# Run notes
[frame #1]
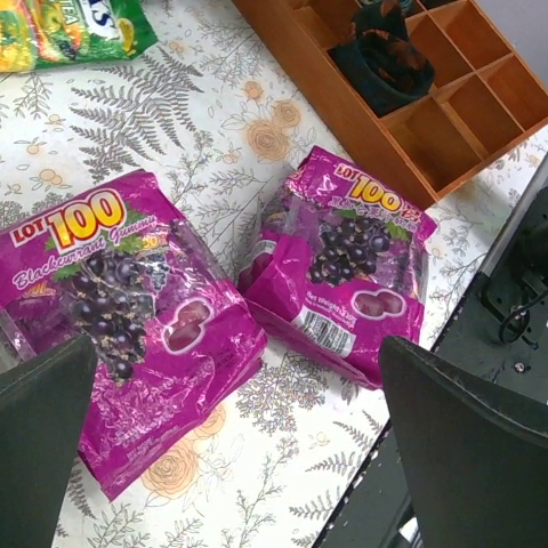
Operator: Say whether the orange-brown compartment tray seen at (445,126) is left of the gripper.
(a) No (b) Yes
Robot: (a)
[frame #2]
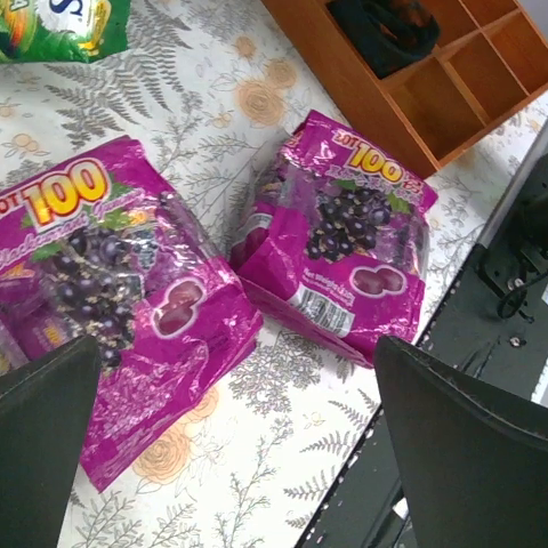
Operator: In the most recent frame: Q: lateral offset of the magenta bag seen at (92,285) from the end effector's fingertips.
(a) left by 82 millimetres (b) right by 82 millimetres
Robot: (a)
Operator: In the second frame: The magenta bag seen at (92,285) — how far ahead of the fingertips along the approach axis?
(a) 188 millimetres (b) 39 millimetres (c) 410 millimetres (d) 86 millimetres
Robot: (d)
